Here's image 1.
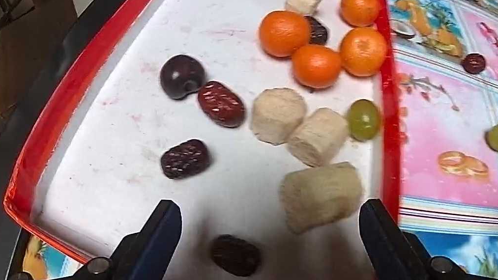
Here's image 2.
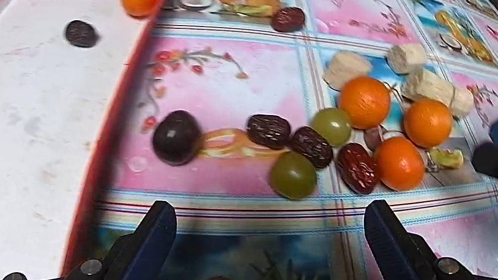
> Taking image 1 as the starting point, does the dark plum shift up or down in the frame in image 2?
down
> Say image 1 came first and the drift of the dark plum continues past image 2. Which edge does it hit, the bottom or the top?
the bottom
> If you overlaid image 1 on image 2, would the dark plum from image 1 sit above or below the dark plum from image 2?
above
